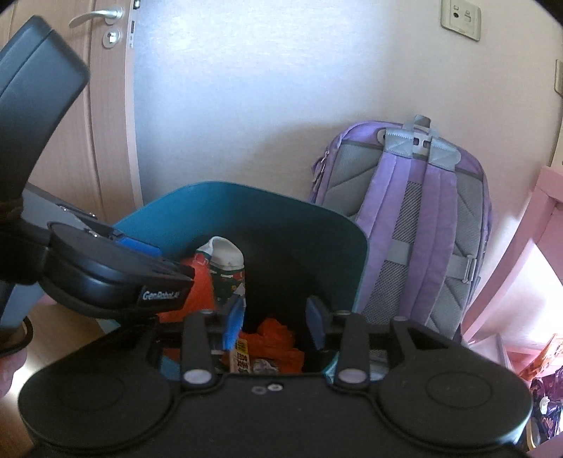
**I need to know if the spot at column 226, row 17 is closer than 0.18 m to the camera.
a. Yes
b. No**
b. No

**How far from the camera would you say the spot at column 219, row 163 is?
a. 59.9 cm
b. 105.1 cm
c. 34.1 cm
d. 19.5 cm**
a. 59.9 cm

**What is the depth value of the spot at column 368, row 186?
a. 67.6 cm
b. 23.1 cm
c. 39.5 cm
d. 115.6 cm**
c. 39.5 cm

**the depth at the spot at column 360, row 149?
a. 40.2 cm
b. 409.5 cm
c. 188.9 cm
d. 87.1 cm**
a. 40.2 cm

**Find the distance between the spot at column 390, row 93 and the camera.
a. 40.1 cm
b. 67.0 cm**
a. 40.1 cm

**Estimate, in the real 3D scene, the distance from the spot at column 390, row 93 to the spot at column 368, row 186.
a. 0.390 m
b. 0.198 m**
b. 0.198 m

